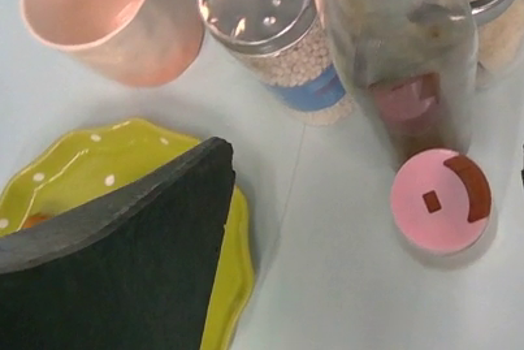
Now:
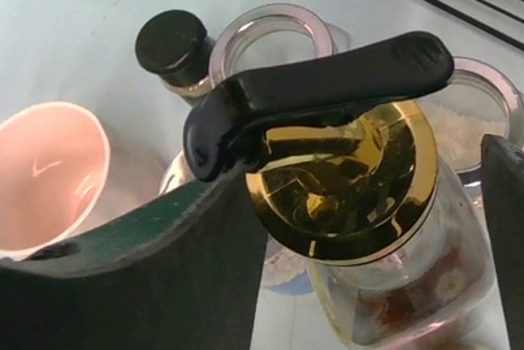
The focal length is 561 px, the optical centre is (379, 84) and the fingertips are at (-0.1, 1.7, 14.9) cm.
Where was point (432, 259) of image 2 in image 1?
out of view
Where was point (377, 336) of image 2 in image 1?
[373, 83]
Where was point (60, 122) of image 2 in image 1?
out of view
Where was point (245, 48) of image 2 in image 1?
out of view
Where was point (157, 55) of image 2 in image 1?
out of view
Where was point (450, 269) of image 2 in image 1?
[434, 20]
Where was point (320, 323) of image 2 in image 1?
[325, 145]
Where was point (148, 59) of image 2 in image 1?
out of view
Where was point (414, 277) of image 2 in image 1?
[404, 9]
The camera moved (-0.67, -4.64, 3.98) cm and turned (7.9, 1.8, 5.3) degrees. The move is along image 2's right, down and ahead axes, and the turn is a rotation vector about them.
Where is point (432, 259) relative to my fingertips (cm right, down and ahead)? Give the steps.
Same point in image 1: out of view, so can't triangulate
Estimated depth ≈ 14.0 cm
Right of the camera = (x − centre x) × depth ÷ focal length = (432 − 379) × 14.0 ÷ 561 = 1.3 cm
Down from the camera = (y − centre y) × depth ÷ focal length = (259 − 84) × 14.0 ÷ 561 = 4.4 cm
From the fingertips = (right, down, depth) − fingertips = (1.3, 4.4, 14.0) − (-0.1, 1.7, 14.9) = (1.4, 2.7, -0.9) cm
Is that point where the fingertips would close? maybe
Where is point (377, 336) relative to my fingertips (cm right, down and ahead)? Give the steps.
Same point in image 1: (373, 83)
Lens distortion: small
Without the rotation = (373, 83) rotated by (-7.9, -1.8, -5.3) degrees = (359, 162)
Parallax in y = 162 − 336 = -174 px
Pixels from centre = 162 − 84 = 78 px
Depth = (focal length × move down − pixels from centre × move ahead) ÷ parallax = (561 × (-4.64) − 78 × 3.98) ÷ (-174) = (-2603.04 − 310.44) ÷ (-174) = -2913.48 ÷ (-174) = 16.7 cm
Right of the camera = (x − centre x) × depth ÷ focal length = (377 − 379) × 16.7 ÷ 561 = -0.1 cm
Down from the camera = (y − centre y) × depth ÷ focal length = (336 − 84) × 16.7 ÷ 561 = 7.5 cm
From the fingertips = (right, down, depth) − fingertips = (-0.1, 7.5, 16.7) − (-0.1, 1.7, 14.9) = (0.0, 5.8, 1.8) cm
Is that point where the fingertips would close? no
